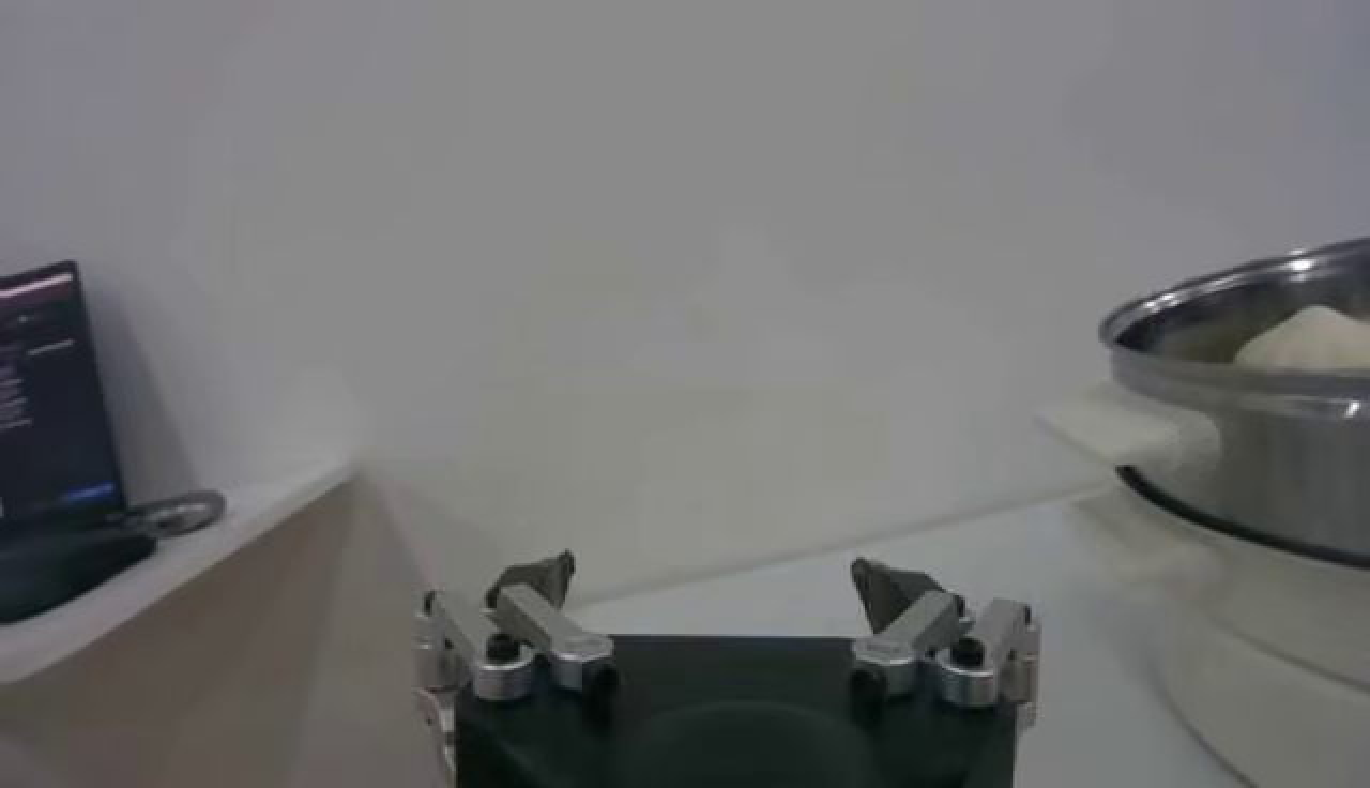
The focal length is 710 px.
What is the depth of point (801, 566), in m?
0.652
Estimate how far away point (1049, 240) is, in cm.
61.5
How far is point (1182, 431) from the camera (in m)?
0.293
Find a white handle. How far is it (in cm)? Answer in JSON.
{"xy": [1129, 431], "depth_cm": 31.1}
